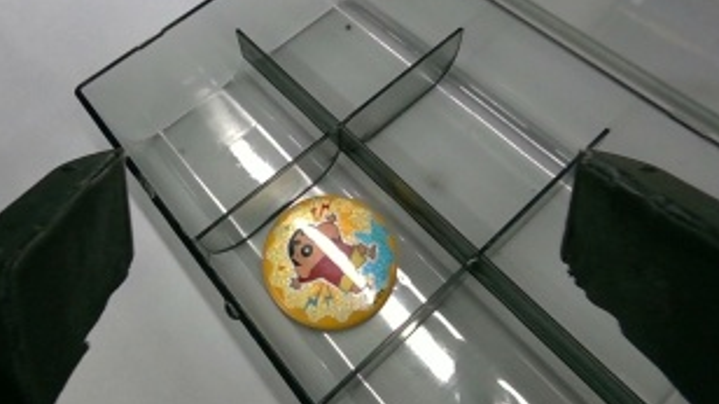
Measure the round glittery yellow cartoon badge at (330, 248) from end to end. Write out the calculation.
True size ≈ 4.2 cm
Opposite edges: (330, 197), (330, 328)
Size in the image = 328 − 197 = 131 px
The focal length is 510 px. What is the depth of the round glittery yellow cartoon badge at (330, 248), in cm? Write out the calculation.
Depth = focal length × true size ÷ size in the image = 510 × 4.2 ÷ 131 = 16.4 cm
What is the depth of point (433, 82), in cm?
19.4
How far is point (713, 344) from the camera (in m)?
0.06
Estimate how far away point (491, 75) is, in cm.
18.7
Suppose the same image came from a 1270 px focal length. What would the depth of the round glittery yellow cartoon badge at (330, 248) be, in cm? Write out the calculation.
Depth = focal length × true size ÷ size in the image = 1270 × 4.2 ÷ 131 = 40.7 cm
